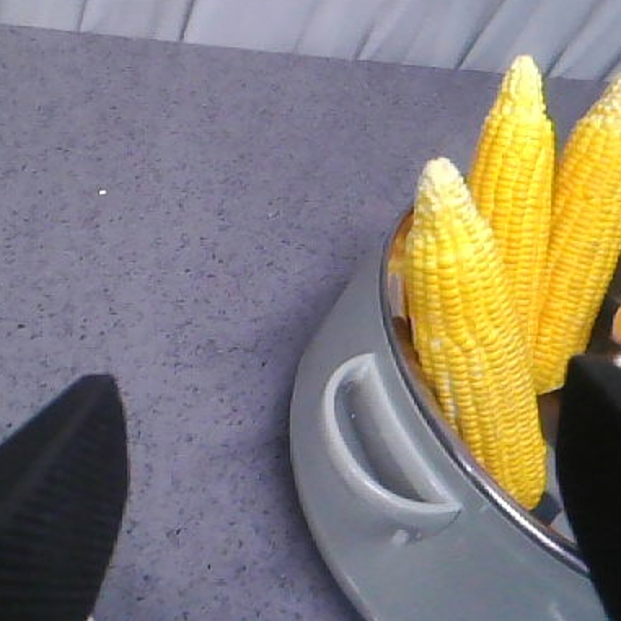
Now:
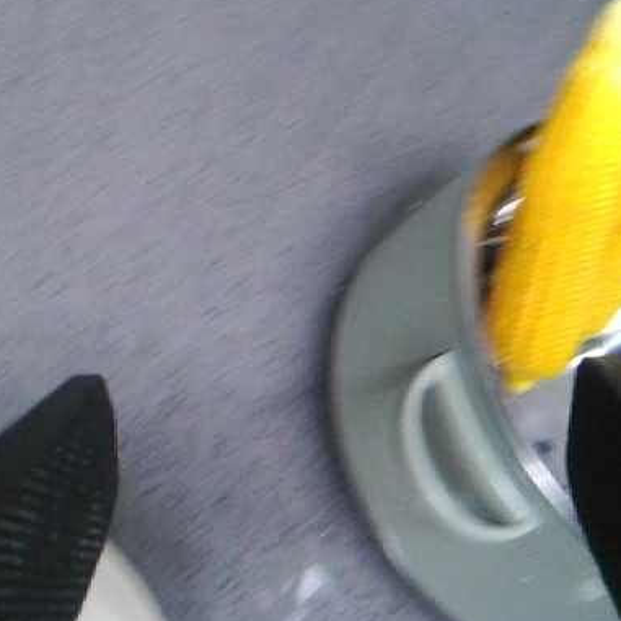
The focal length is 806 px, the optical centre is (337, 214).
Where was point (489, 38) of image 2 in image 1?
[461, 159]
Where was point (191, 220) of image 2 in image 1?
[164, 288]
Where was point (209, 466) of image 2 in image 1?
[163, 502]
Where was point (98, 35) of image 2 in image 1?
[93, 141]
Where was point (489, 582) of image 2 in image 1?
[437, 593]
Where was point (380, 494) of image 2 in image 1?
[332, 523]
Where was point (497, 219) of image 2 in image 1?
hidden
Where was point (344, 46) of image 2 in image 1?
[321, 159]
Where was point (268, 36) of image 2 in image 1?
[248, 148]
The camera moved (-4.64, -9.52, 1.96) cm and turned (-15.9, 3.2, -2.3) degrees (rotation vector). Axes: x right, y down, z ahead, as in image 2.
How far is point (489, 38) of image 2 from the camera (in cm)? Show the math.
In image 1: (461, 159)
Lens distortion: small
Without the rotation = (461, 159) rotated by (15.9, -3.2, 2.3) degrees = (428, -70)
Disparity in y = -70 - 38 = -108 px
Pixels from centre = -70 - 214 = -284 px
Depth = (focal length · move down - pixels from centre · move ahead) / disparity = (806 · (-9.52) - (-284) · 1.96) / (-108) = (-7673.12 - (-556.64)) / (-108) = -7116.48 / (-108) = 65.9 cm
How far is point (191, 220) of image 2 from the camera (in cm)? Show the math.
In image 1: (164, 288)
Lens distortion: small
Without the rotation = (164, 288) rotated by (15.9, -3.2, 2.3) degrees = (115, 54)
Disparity in y = 54 - 220 = -166 px
Pixels from centre = 54 - 214 = -160 px
Depth = (focal length · move down - pixels from centre · move ahead) / disparity = (806 · (-9.52) - (-160) · 1.96) / (-166) = (-7673.12 - (-313.6)) / (-166) = -7359.52 / (-166) = 44.3 cm
